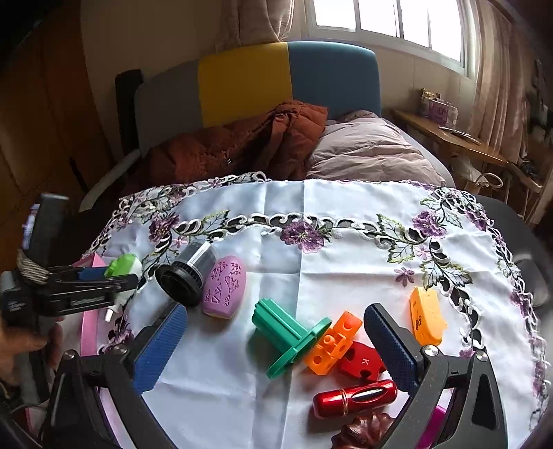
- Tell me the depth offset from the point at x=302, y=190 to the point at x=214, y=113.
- 15.0 in
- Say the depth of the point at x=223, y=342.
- 7.6 in
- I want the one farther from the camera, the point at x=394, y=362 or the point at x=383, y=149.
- the point at x=383, y=149
